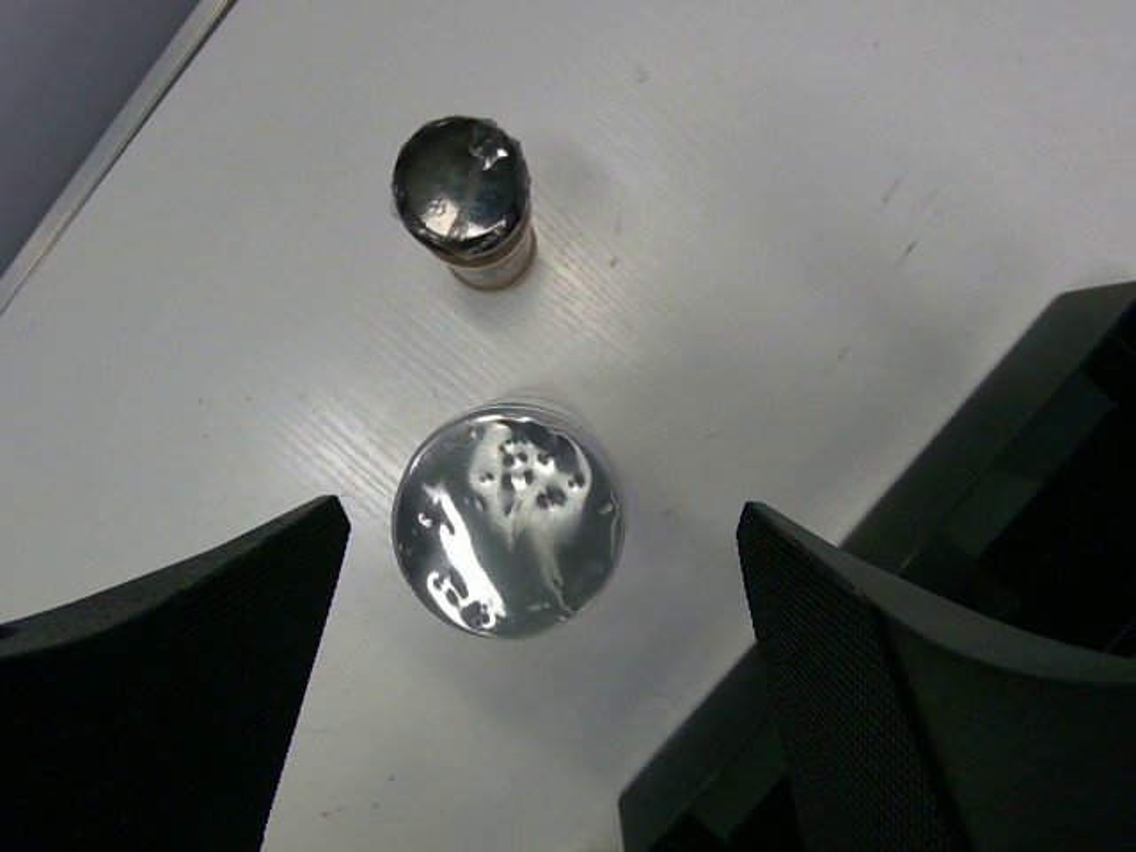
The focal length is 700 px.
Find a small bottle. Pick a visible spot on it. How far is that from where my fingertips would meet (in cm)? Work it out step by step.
Where the fingertips would meet: at (537, 513), depth ~ 14.9 cm
Small bottle: at (458, 185), depth ~ 20.1 cm
Forward = object depth - fingertip depth = 20.1 - 14.9 = 5.2 cm
Right of the fingertips ~ -2.5 cm
Down from the fingertips ~ -8.9 cm
Total distance = sqrt(forward**2 + right**2 + down**2) = sqrt(5.2**2 + (-2.5)**2 + (-8.9)**2) = 10.6 cm
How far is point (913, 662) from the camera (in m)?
0.07
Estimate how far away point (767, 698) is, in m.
0.28
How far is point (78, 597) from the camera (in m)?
0.32
